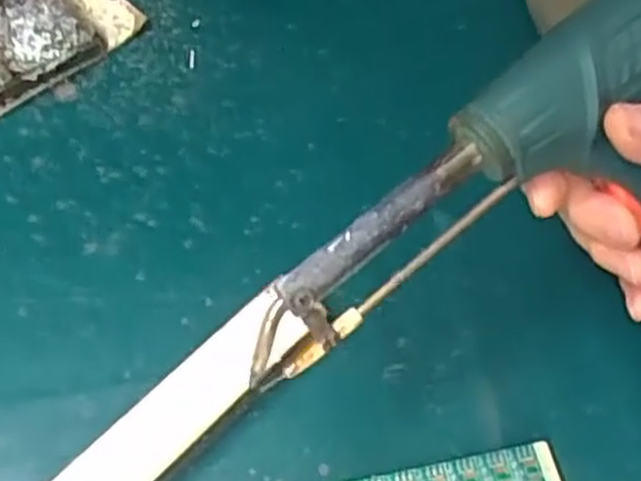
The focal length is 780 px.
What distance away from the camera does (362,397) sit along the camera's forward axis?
328 millimetres

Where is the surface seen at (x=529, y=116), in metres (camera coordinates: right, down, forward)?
(0.069, -0.041, 0.256)

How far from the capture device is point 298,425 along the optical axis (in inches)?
12.59

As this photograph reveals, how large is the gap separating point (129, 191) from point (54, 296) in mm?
64

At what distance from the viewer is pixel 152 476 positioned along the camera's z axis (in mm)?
293

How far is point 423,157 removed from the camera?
0.400 metres

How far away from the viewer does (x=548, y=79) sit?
0.259 m

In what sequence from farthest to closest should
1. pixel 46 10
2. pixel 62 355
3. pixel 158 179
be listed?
1. pixel 46 10
2. pixel 158 179
3. pixel 62 355

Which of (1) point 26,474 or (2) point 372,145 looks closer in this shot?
(1) point 26,474

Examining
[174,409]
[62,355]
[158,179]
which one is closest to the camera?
[174,409]

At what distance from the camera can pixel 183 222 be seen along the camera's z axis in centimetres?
37.1

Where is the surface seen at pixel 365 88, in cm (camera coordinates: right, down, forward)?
(2.4, -8.3, 42.0)

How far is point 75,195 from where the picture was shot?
0.378 meters

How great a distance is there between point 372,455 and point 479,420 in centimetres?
4.6

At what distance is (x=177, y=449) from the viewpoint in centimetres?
29.8

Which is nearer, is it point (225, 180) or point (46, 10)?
point (225, 180)

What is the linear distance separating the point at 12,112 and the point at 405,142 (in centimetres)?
20.8

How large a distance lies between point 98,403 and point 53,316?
4.6 cm

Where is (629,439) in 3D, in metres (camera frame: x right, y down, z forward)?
(0.123, 0.079, 0.317)

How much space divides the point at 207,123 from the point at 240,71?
0.129ft

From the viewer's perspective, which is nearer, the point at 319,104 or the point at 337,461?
the point at 337,461

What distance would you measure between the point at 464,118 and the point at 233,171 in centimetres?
15.6

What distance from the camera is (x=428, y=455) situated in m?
0.318
